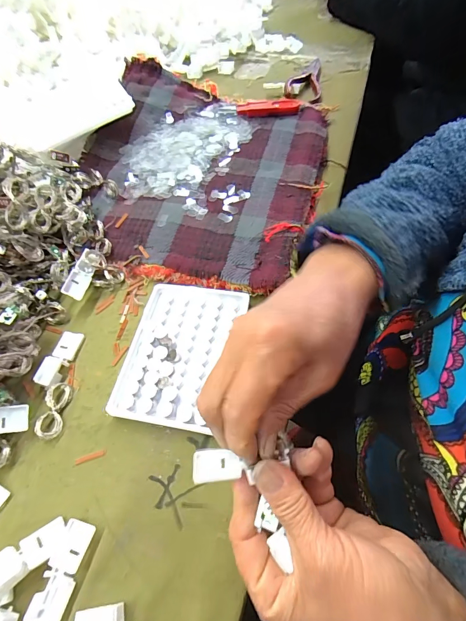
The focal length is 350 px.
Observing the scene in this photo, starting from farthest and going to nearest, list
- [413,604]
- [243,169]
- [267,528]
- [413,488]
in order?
[243,169], [413,488], [267,528], [413,604]

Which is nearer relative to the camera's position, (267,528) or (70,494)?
(267,528)

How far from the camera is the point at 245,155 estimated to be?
43.6 centimetres

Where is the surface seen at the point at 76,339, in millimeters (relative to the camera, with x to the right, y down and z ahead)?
(-146, 27, 325)

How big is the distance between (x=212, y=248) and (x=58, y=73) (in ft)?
1.672

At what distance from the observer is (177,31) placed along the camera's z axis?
0.642 meters

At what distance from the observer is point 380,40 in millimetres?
623

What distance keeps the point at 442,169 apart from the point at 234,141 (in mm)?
258

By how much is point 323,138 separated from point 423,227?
0.871 feet

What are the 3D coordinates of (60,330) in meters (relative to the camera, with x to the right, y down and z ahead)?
(-0.166, 0.019, 0.335)

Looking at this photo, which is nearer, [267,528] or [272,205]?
[267,528]

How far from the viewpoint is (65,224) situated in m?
0.361

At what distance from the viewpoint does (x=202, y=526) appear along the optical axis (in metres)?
0.239

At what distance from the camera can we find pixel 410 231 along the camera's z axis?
23.8 cm

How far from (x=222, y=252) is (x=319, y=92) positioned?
0.362m

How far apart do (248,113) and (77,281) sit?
0.327 m

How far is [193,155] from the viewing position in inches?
17.09

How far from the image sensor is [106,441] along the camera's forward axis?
0.274m

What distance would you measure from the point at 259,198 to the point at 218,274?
11.4 centimetres

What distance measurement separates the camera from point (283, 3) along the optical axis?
0.775m

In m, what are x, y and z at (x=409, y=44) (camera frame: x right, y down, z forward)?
(0.311, -0.470, 0.618)

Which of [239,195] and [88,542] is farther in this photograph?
[239,195]

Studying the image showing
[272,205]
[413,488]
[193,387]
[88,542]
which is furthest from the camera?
[272,205]
